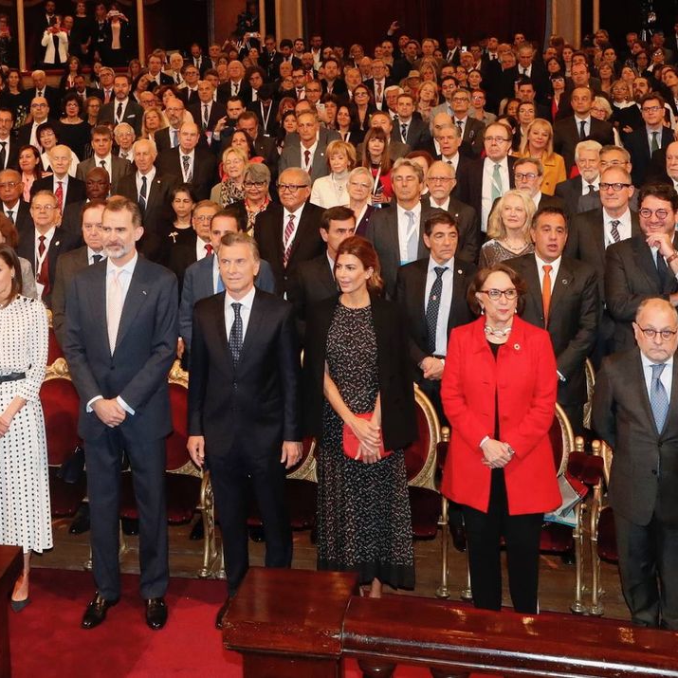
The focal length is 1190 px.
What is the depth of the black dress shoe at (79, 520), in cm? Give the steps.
Edges: (85, 500), (77, 535)
True span across the line of sight ≈ 16.8 cm
Span in pixels = √((85 - 77)² + (535 - 500)²) = 36 px
Depth = focal length · true span / span in pixels = 1190 · 16.8 / 36 = 555.3 cm
